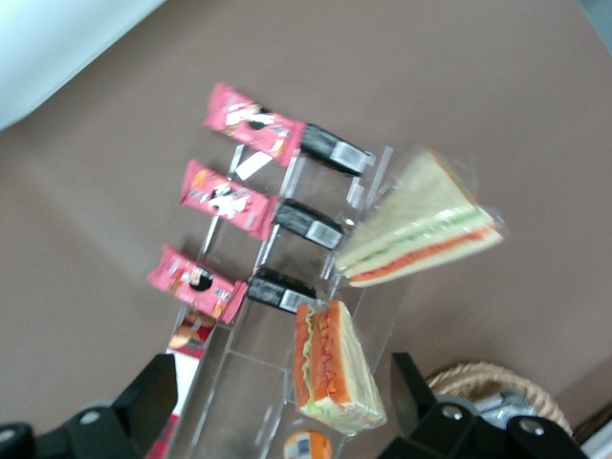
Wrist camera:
Does the robot need to move its hand up or down, as its camera sees things, to point at the sandwich at <427, 224>? Use a full sentence.
As shown by the wrist cam, the gripper reaches the sandwich at <427, 224> in aim by moving up.

Which way, and how far, should the hand shift sideways to be centered on the sandwich at <427, 224>? Use a full sentence.
The left/right displacement of the sandwich at <427, 224> relative to the tool tip is 10.2 centimetres to the right.

What's the approach-axis offset to the sandwich at <427, 224> from the fingertips? Use a full sentence.
The approach-axis offset between the TCP and the sandwich at <427, 224> is 14.2 centimetres.

